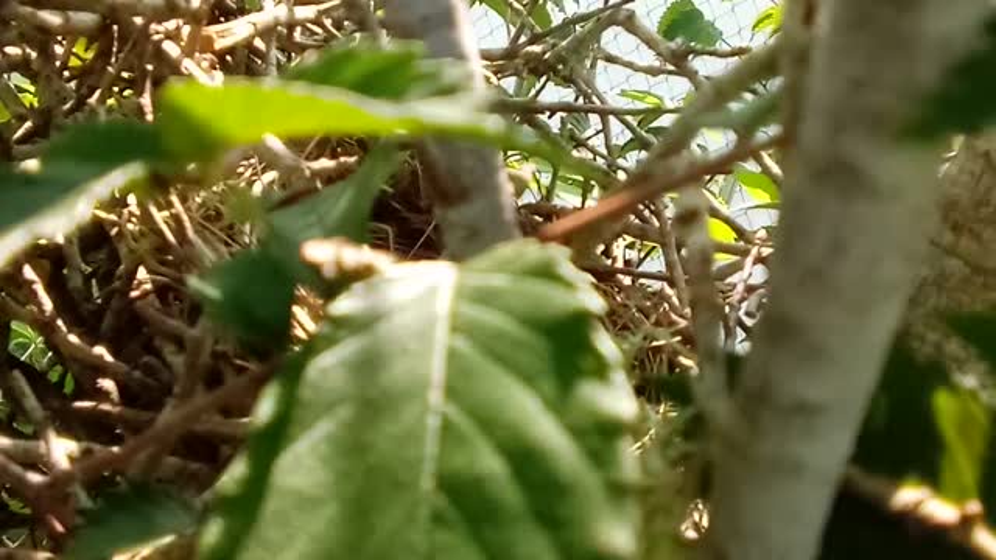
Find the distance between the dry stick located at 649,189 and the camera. 74.4 cm
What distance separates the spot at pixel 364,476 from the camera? 73.3 cm
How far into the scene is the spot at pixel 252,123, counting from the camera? 65.2 cm
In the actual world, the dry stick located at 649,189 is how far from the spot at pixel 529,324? 6.4 cm
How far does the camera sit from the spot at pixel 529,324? 76.1 cm
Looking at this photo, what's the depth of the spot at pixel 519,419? 73.5 cm
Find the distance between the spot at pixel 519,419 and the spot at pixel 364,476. 5.5 cm
